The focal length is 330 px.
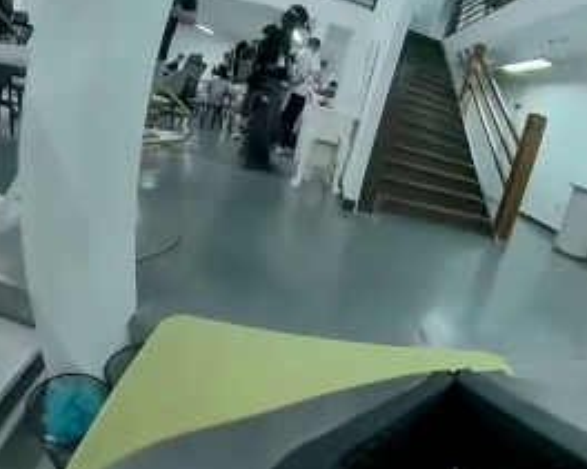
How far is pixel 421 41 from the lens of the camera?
463.9 cm

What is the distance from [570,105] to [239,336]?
4366mm

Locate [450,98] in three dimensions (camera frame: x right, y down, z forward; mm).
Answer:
(1913, -1795, 3832)

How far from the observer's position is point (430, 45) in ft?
15.240

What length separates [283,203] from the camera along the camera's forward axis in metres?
2.529

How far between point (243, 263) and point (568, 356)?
1.535m

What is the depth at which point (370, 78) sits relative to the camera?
265.0 cm

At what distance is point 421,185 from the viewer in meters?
2.808

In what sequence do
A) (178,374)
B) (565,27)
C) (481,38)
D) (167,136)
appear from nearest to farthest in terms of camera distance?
(178,374), (167,136), (565,27), (481,38)

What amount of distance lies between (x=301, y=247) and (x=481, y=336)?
1.032 m

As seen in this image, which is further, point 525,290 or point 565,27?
point 565,27

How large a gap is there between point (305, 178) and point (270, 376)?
2.839 metres

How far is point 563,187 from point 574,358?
2856 millimetres

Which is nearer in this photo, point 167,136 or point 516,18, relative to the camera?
point 167,136

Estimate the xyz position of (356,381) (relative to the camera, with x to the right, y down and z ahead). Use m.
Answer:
(0.082, 0.221, 0.492)

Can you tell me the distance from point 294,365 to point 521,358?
1.125 meters

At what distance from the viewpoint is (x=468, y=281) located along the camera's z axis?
1.741 m

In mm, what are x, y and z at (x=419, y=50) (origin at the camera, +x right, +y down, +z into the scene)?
(1685, -2813, 4415)

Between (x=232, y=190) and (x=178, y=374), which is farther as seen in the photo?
(x=232, y=190)

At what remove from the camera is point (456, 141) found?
131.16 inches

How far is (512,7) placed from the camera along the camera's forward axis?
8.982 feet

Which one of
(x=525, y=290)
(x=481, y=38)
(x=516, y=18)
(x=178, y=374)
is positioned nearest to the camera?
(x=178, y=374)

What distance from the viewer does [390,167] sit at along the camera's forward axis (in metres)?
2.858
